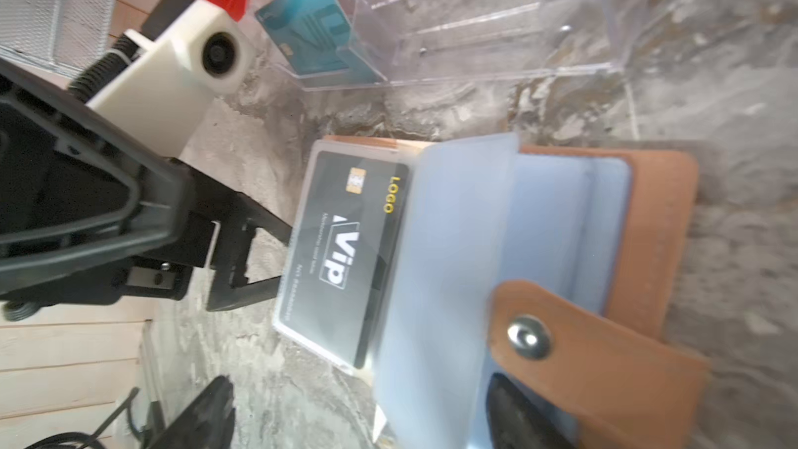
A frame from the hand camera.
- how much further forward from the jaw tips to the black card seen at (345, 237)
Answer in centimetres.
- 6.3 cm
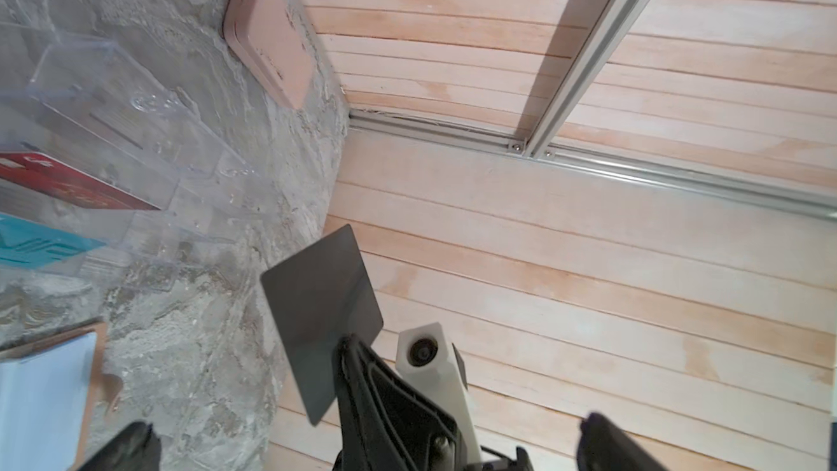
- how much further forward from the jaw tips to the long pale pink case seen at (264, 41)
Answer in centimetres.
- 37.6 cm
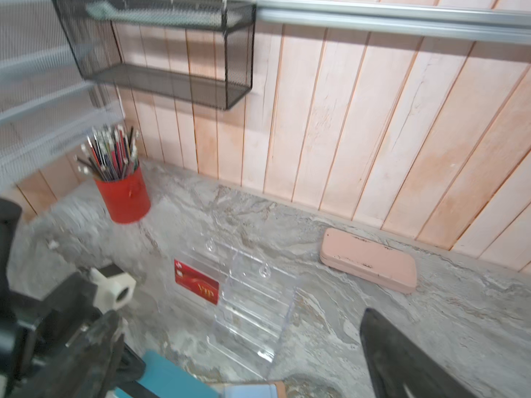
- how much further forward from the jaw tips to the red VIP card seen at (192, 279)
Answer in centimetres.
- 23.4 cm
